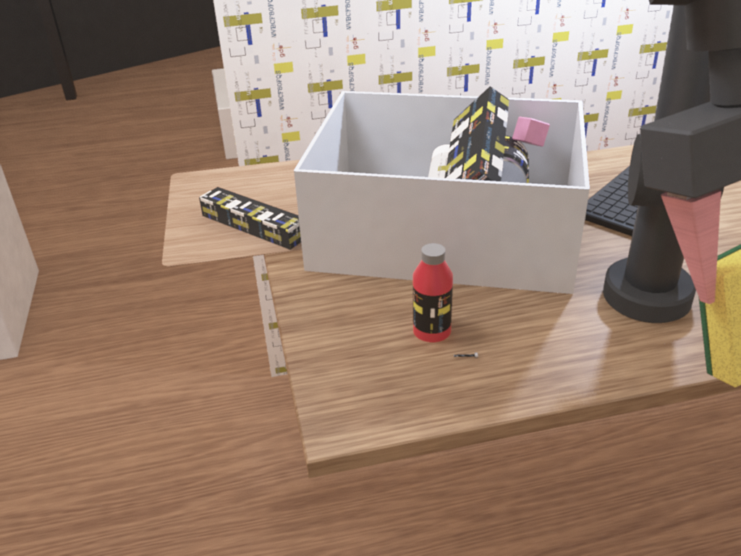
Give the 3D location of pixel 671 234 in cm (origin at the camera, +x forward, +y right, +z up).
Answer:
(93.8, 38.4, 5.6)

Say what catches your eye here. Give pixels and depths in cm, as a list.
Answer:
- bottle (433, 295): 93.4 cm

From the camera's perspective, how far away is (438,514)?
1.65 m

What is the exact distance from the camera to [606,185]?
1.28 m

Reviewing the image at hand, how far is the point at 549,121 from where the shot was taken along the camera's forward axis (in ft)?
4.00

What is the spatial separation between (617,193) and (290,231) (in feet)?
1.84

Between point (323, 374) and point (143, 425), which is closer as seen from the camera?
point (323, 374)

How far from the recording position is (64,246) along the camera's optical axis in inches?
103.63

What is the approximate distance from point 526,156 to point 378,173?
0.28 m

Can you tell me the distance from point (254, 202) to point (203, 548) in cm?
82.4

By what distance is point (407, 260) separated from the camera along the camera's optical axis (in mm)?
1076

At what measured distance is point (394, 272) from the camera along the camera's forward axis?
43.04 inches

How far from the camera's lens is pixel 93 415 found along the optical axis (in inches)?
76.32

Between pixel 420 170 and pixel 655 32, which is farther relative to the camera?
pixel 655 32

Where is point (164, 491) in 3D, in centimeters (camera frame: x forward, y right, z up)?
(172.8, -48.4, -50.3)

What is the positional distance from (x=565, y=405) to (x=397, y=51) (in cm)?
98.0

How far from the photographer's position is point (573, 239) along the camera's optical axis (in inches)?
39.47

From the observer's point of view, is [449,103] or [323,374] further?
[449,103]
